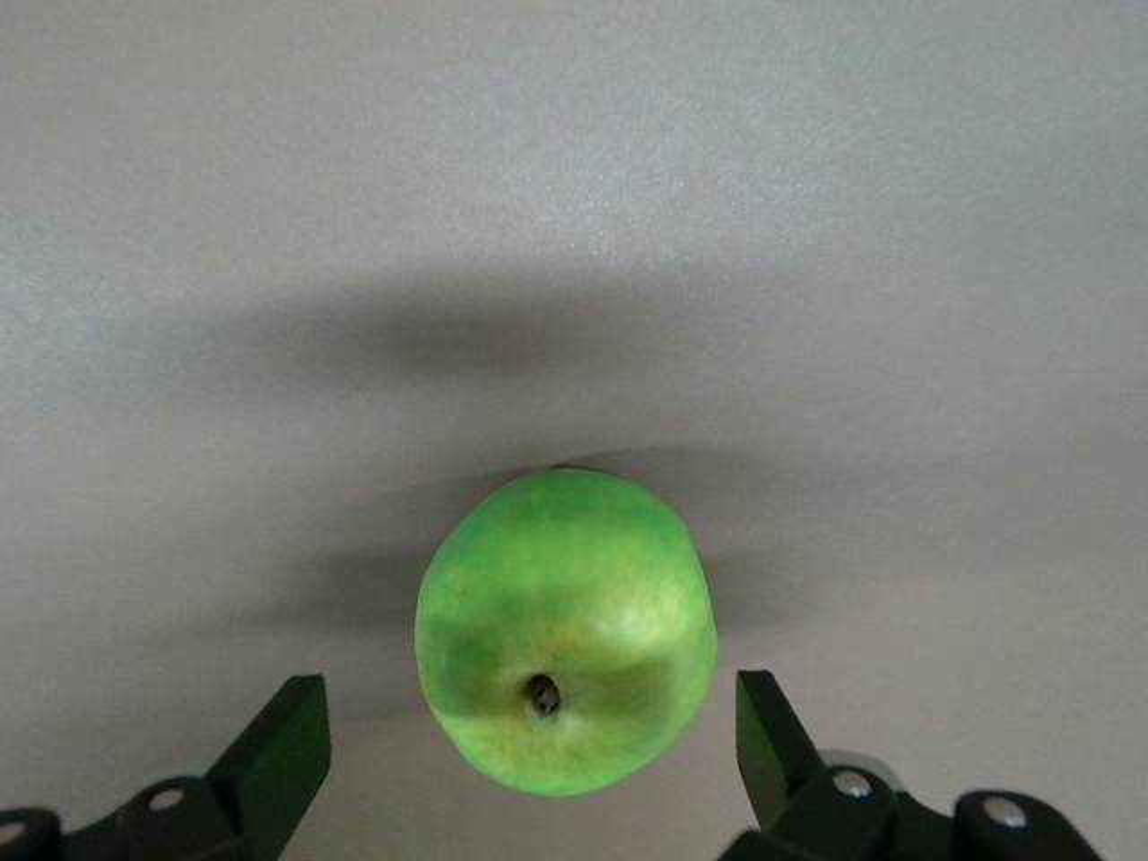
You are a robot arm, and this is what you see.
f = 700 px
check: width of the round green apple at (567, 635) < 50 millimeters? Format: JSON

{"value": false}

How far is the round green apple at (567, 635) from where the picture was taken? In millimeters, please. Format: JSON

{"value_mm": 156}

